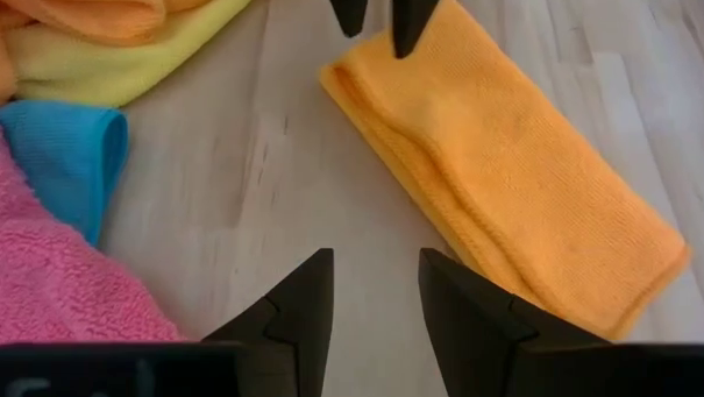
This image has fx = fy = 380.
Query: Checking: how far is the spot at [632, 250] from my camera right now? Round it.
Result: The spot at [632, 250] appears at a camera distance of 0.19 m.
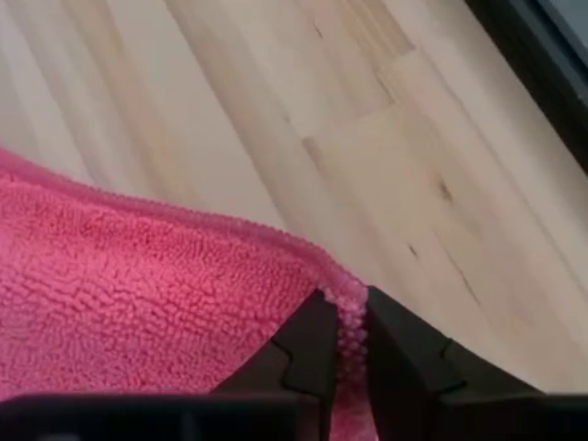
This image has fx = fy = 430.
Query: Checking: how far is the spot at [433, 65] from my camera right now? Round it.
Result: The spot at [433, 65] appears at a camera distance of 0.20 m.
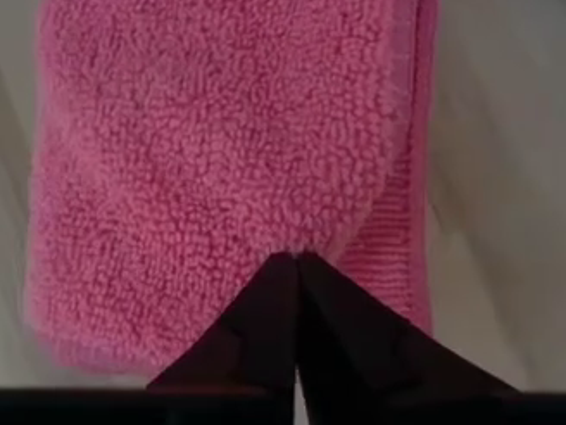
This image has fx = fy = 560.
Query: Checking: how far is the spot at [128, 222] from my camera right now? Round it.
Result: The spot at [128, 222] appears at a camera distance of 0.12 m.
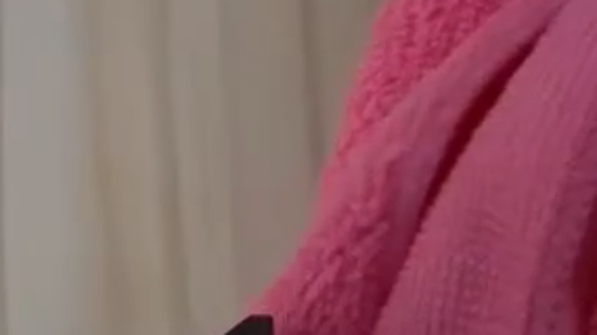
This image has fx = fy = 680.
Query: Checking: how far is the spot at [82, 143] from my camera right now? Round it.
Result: The spot at [82, 143] appears at a camera distance of 0.18 m.
